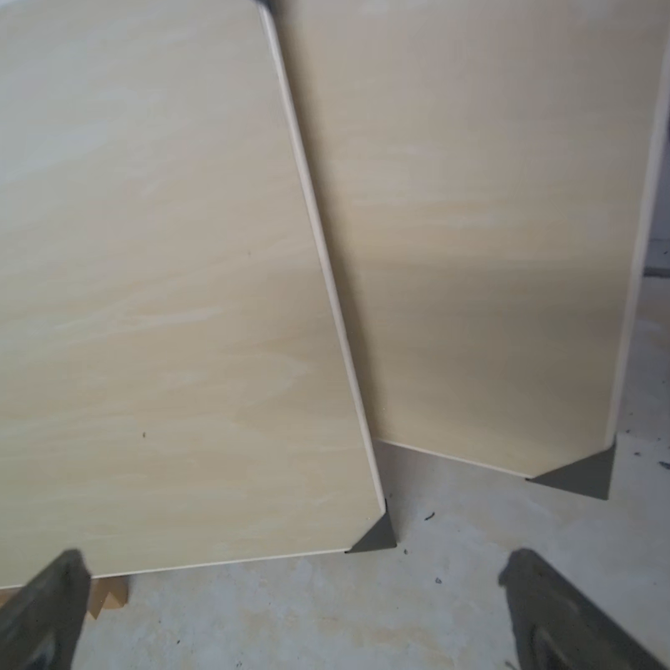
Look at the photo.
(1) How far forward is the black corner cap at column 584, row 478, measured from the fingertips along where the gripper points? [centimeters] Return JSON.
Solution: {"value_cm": 7.5}
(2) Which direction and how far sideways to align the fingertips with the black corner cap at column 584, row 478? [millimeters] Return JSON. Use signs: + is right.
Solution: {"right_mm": 125}
